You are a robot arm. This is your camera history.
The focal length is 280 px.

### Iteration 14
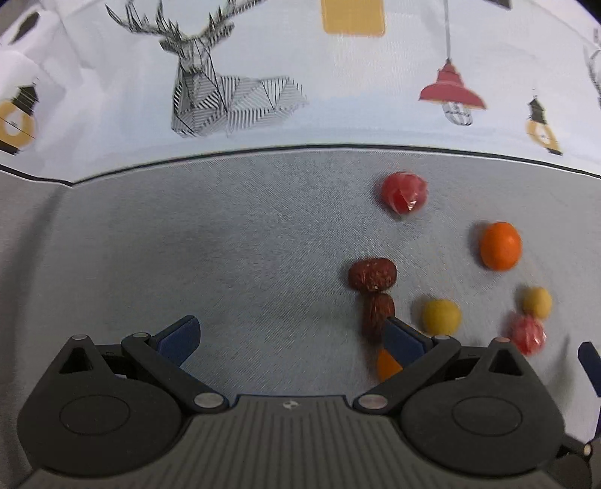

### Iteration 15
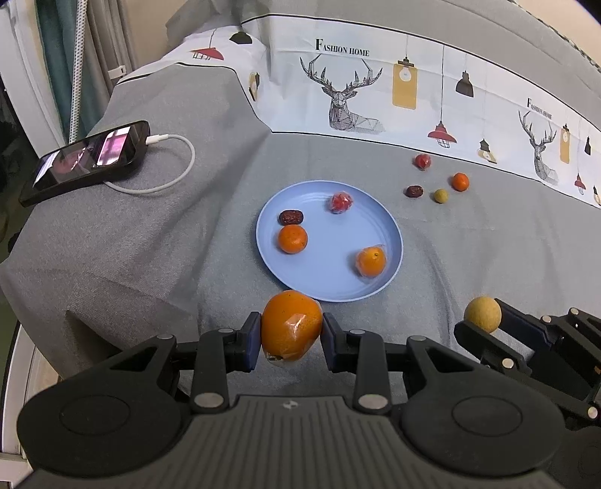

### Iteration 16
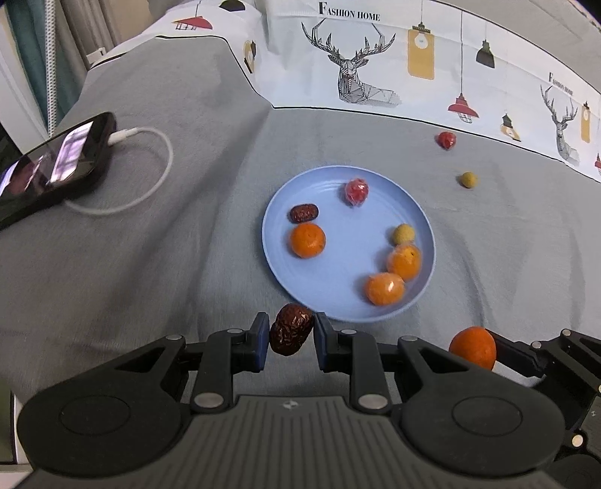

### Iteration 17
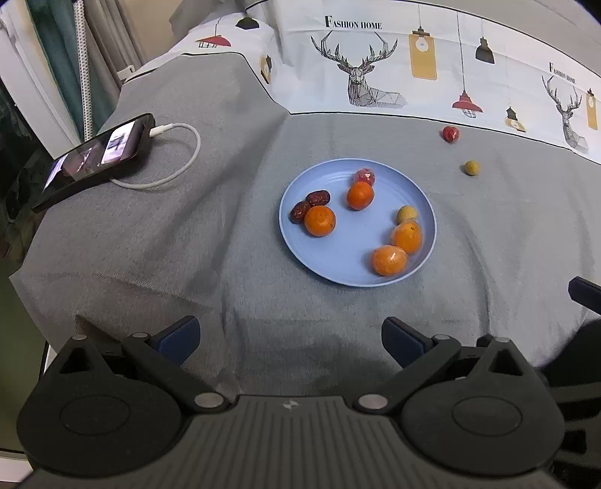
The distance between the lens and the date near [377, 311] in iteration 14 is sixteen centimetres.
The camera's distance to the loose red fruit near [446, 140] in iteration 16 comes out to forty centimetres.
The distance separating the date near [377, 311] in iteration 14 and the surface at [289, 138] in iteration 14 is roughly fifteen centimetres.
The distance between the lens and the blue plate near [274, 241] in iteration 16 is thirty-one centimetres.
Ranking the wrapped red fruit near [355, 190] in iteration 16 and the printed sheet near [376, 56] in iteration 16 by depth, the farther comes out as the printed sheet.
